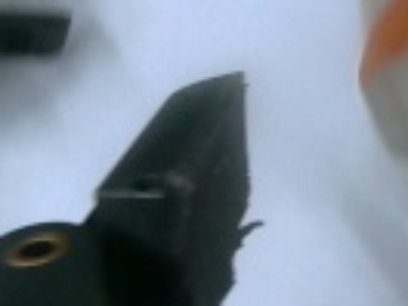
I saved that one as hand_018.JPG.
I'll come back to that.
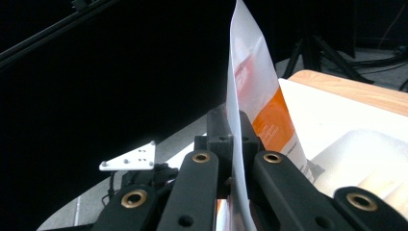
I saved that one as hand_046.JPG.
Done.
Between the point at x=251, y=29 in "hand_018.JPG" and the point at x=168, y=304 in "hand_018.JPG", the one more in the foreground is the point at x=168, y=304 in "hand_018.JPG".
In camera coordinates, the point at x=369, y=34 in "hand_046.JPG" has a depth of 1.366 metres.
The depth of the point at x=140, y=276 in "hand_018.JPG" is 0.078 metres.
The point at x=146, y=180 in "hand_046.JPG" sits 0.323 metres from the camera.
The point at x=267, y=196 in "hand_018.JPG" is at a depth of 0.291 metres.
